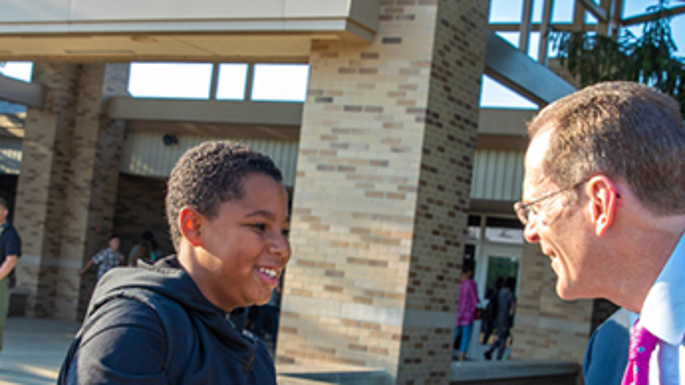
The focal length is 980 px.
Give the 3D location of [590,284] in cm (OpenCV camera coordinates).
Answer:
(48, 18, 195)

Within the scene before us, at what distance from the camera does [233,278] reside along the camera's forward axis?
2.12 metres

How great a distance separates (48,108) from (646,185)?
60.5 ft

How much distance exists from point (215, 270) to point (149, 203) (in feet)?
68.1

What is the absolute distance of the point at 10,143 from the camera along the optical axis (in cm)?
2358

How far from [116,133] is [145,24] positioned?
1004 centimetres

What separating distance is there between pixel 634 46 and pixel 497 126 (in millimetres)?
4972

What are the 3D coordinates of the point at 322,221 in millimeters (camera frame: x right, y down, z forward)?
(-209, 292, 9834)

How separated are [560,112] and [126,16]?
30.1ft

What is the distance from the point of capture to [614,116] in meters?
1.87

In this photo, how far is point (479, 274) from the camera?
24365 millimetres

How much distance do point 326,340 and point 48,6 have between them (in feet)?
16.2

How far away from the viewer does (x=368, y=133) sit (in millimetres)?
9807

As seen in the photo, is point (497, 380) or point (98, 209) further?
point (98, 209)

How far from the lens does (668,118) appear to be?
6.13 ft

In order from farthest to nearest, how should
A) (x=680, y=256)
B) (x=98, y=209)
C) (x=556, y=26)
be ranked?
1. (x=98, y=209)
2. (x=556, y=26)
3. (x=680, y=256)

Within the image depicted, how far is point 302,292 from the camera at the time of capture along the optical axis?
983 cm

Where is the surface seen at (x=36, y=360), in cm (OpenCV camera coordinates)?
(-384, 210, 1192)

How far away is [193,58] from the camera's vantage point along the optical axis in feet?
37.7

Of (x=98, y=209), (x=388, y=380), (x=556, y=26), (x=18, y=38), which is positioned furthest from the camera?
(x=98, y=209)

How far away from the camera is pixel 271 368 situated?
2.27 meters

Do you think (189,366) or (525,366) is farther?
(525,366)

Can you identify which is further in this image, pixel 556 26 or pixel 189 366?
pixel 556 26
